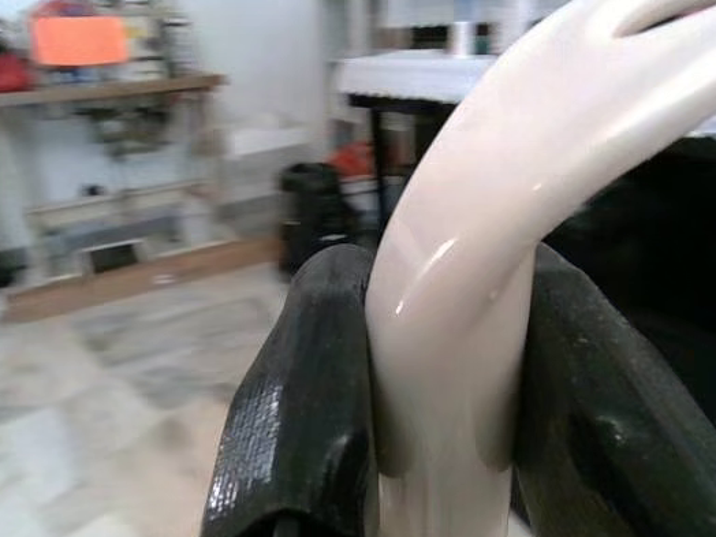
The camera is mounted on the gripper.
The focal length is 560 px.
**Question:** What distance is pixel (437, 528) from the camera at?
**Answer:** around 8.1 cm

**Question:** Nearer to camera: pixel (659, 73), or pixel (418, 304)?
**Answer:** pixel (418, 304)

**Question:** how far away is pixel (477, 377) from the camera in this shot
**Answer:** around 6.5 cm

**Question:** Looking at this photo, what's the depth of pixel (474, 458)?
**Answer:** around 7.3 cm

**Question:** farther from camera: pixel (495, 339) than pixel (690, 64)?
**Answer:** no

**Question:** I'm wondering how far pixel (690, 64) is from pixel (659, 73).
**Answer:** around 0.4 cm

